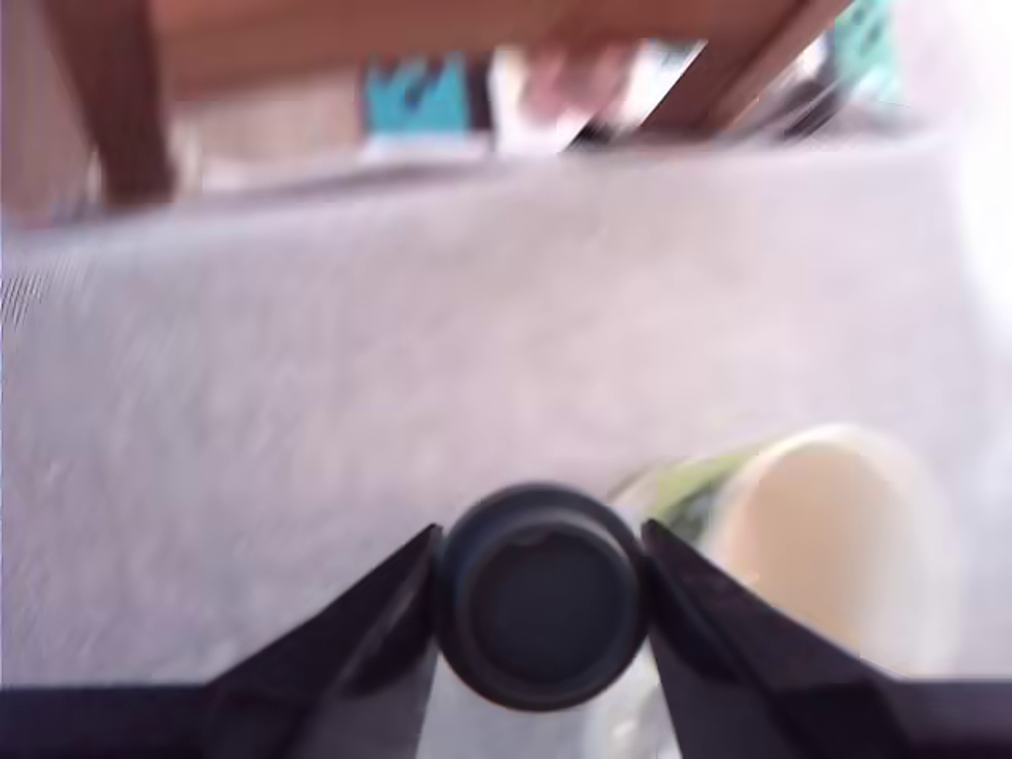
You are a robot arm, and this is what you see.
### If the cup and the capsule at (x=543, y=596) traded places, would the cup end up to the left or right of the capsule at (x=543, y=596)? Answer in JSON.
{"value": "left"}

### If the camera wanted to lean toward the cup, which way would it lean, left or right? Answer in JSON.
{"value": "right"}

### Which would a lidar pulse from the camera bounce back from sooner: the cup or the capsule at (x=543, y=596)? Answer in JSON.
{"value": "the capsule"}

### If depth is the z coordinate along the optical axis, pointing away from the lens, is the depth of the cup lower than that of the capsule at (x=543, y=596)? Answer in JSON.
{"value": "no"}

